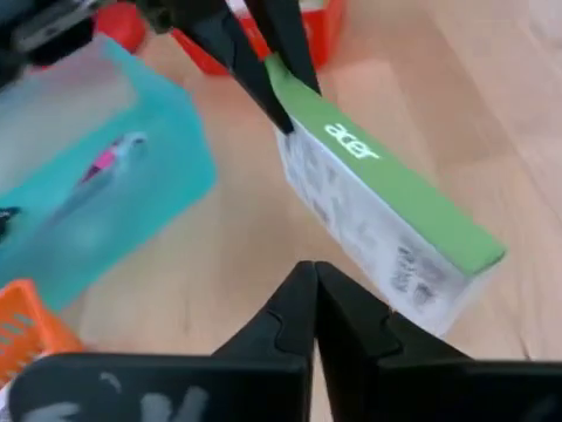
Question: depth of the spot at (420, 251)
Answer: 4.6 inches

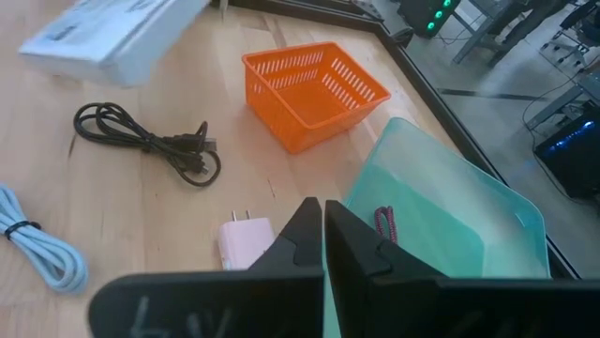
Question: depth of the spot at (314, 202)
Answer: 4.0 inches

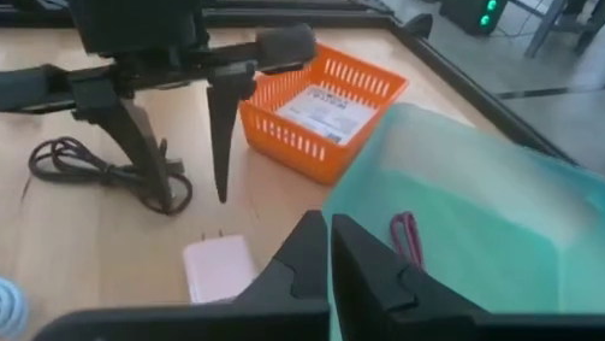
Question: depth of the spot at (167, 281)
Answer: 10.1 inches

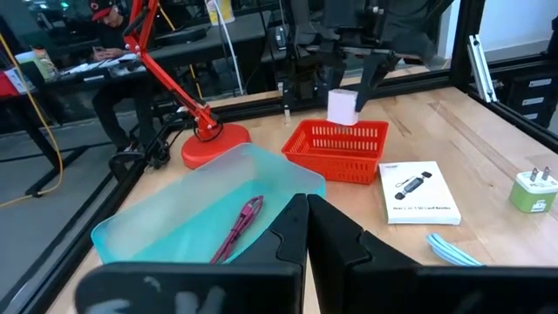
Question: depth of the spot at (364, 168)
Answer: 16.2 inches

